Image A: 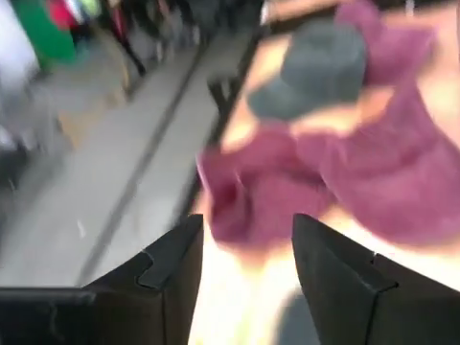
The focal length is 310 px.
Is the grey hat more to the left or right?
Right.

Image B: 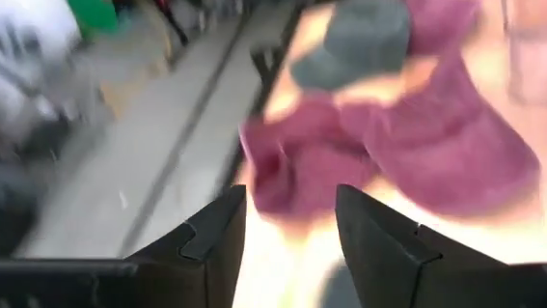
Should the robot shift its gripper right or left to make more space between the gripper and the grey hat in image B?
Left.

